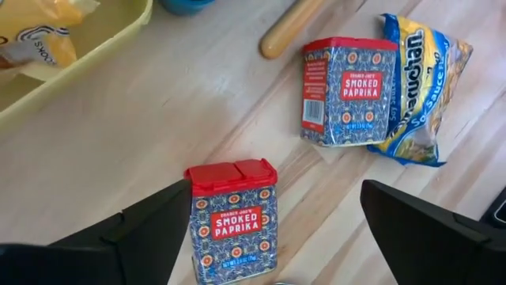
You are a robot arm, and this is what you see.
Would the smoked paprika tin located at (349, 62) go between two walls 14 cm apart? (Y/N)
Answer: Y.
